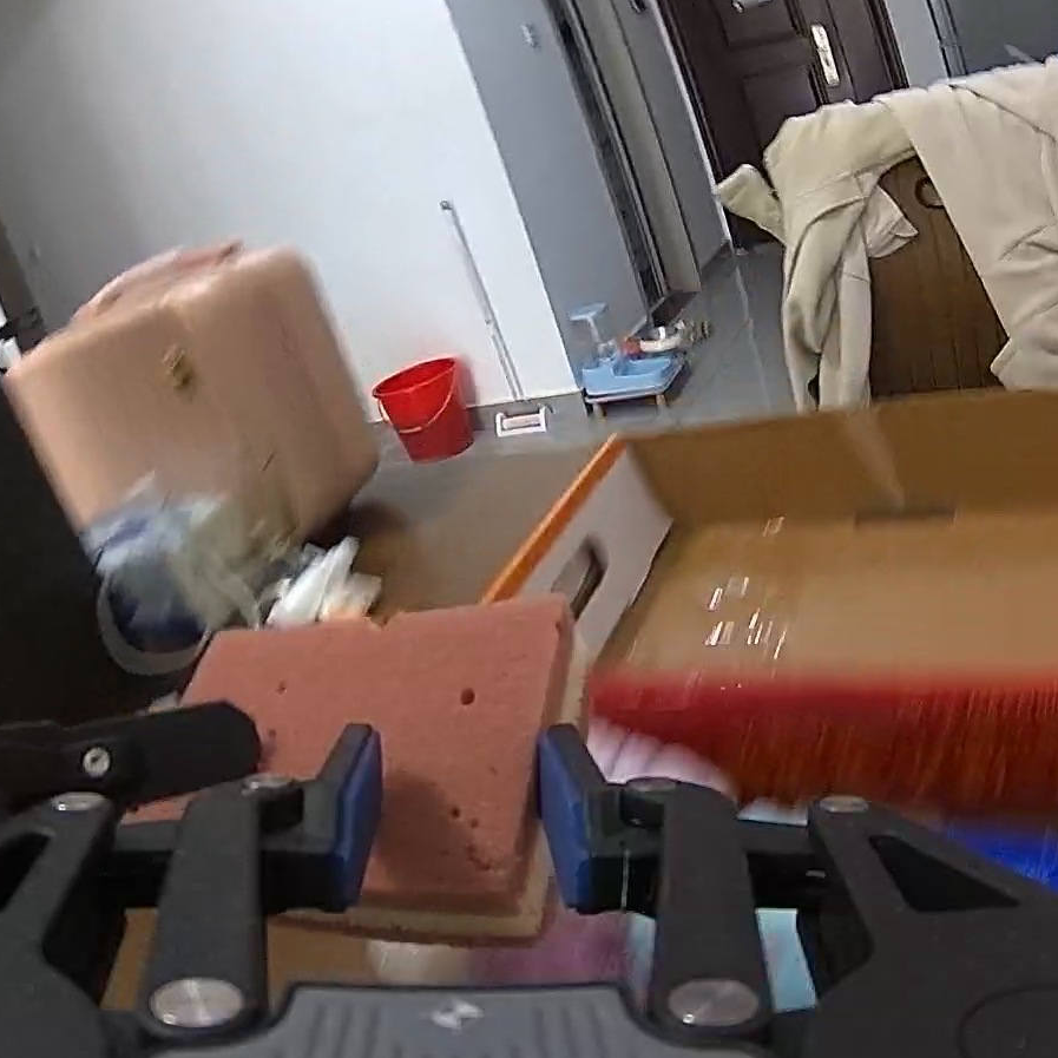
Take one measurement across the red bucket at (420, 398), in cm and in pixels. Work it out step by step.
True size ≈ 24.9 cm
Edge pixels: (395, 428), (459, 397)
Size in the image = √((459 − 395)² + (428 − 397)²) = 71 px
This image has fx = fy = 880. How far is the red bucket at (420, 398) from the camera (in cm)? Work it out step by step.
Distance = focal length × true size / size in the image = 880 × 24.9 / 71 = 308.6 cm
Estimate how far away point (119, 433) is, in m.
0.673
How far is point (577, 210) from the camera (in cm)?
308.6
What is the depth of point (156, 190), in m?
3.351
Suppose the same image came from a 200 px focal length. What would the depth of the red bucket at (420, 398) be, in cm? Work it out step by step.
Distance = focal length × true size / size in the image = 200 × 24.9 / 71 = 70.1 cm
